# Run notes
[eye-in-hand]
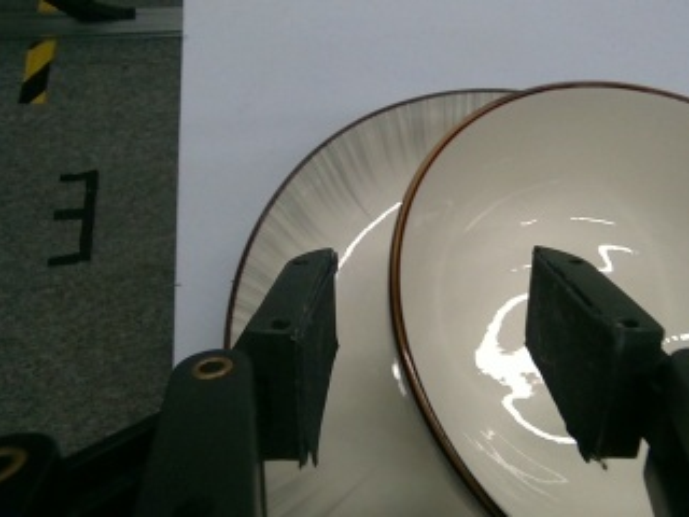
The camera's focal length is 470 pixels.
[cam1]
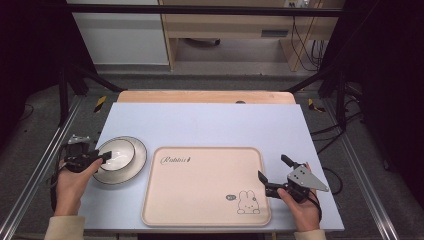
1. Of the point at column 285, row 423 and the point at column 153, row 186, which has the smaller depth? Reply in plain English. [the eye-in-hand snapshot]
It looks like the point at column 285, row 423 is nearer.
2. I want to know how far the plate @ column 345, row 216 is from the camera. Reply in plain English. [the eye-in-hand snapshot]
16.6 cm, roughly.
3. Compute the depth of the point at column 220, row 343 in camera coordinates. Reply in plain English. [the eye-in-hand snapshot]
16.0 cm.
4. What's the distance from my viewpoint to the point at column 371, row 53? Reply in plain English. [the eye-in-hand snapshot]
Depth: 22.3 cm.
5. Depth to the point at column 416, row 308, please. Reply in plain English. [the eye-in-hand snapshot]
About 15.5 cm.
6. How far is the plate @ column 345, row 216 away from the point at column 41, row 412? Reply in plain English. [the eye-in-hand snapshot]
86.1 cm
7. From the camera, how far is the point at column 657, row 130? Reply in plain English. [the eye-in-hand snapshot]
Its depth is about 11.8 cm.
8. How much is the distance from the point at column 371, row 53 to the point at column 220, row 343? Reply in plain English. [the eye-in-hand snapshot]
It comes to 15.1 cm.
